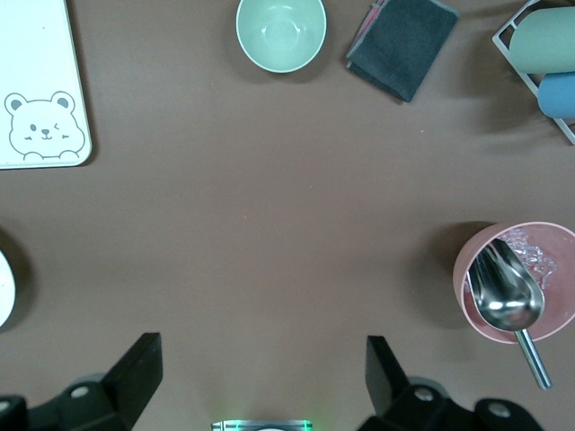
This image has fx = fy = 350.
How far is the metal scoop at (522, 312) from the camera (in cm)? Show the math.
Actual span ≈ 7.9 cm
Edge pixels: (500, 329), (543, 297)
Apparent span = √((543 − 500)² + (329 − 297)²) = 54 px
Depth = focal length × actual span ÷ apparent span = 350 × 7.9 ÷ 54 = 51.2 cm
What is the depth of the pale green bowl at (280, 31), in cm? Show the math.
Actual span ≈ 12.0 cm
Edge pixels: (237, 36), (324, 36)
Apparent span = 324 − 237 = 87 px
Depth = focal length × actual span ÷ apparent span = 350 × 12.0 ÷ 87 = 48.3 cm
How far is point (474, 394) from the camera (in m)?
0.662
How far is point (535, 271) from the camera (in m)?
0.566
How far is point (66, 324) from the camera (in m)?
0.613
